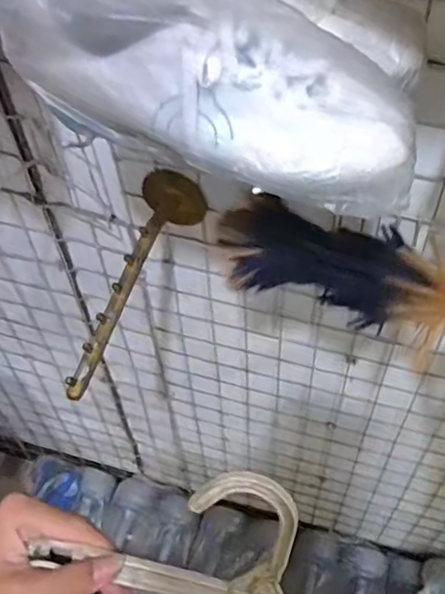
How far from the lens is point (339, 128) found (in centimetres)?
31.9

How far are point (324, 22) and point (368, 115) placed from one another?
77mm

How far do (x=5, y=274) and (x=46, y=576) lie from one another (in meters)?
0.64

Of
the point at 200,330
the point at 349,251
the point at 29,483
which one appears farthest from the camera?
the point at 29,483

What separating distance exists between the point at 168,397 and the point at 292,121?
0.77 meters

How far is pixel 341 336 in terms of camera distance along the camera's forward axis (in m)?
0.73

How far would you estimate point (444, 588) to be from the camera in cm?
109.7

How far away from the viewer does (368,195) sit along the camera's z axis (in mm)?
329

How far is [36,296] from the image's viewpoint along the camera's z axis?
917 mm

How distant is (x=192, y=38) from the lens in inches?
12.22

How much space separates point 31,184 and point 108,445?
0.77 metres

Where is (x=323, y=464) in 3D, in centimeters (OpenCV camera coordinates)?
(18.7, 30.8, 102.0)

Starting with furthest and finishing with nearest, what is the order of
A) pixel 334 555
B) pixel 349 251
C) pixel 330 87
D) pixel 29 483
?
pixel 29 483, pixel 334 555, pixel 349 251, pixel 330 87

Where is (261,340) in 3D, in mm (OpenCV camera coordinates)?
(56, 63, 794)

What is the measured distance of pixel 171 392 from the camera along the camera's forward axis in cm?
100.2

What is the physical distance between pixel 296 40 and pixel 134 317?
1.982ft

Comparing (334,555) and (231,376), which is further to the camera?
(334,555)

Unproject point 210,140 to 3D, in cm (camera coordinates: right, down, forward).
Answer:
(-0.6, -9.1, 33.2)

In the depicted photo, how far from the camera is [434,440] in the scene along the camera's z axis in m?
0.84

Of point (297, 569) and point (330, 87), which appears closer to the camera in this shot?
point (330, 87)

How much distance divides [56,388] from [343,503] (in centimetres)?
62.8

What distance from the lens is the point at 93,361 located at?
1.793 ft

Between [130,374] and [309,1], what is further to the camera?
[130,374]
